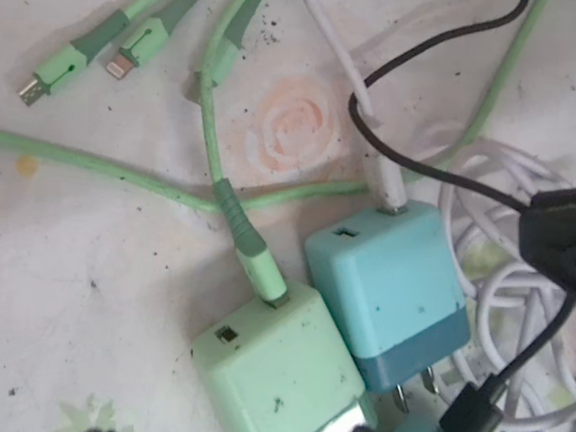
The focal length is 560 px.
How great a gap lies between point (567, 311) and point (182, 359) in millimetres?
139

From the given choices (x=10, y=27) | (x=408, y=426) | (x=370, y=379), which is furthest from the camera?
(x=408, y=426)

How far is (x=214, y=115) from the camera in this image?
0.17 meters

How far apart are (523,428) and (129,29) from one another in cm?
18.1

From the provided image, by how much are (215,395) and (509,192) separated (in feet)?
0.45

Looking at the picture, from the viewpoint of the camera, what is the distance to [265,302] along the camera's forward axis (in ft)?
0.59

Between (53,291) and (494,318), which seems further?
(494,318)

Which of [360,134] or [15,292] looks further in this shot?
[360,134]

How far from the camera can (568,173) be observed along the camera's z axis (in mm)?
244

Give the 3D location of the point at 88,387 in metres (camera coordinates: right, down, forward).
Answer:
(-0.061, 0.047, 0.172)

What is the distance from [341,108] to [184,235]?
2.72 inches

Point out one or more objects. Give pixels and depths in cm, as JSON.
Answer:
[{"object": "black plug", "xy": [473, 424], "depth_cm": 19.4}]

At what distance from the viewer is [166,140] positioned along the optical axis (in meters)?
0.17

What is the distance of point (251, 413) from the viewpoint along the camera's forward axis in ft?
0.54

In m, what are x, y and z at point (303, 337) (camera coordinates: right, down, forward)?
(0.003, 0.032, 0.170)

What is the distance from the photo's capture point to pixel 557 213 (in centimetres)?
15.5

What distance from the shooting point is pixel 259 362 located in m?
0.17

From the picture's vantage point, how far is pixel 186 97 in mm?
177
